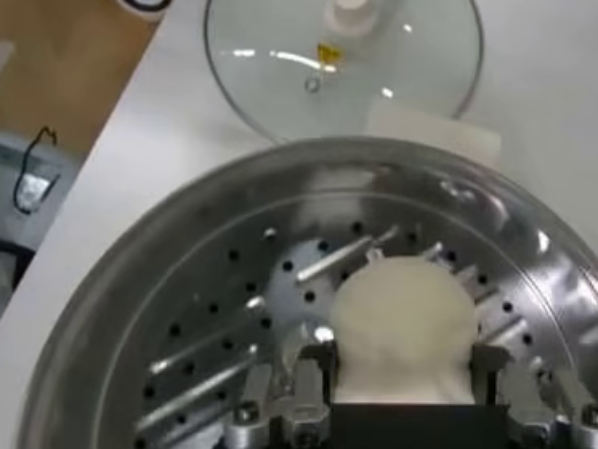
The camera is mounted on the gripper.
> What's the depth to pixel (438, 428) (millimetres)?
That's 146 mm.
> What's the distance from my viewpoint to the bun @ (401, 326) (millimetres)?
225 mm from the camera.
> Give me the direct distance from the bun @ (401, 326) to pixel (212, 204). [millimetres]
Straight line: 119 mm.
